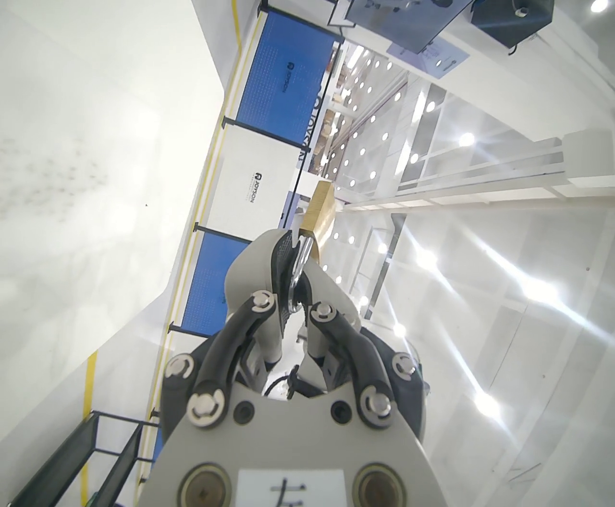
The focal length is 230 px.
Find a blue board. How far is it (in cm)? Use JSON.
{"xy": [293, 52], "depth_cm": 289.9}
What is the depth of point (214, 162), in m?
3.09
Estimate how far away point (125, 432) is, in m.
2.70
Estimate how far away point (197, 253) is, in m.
3.34
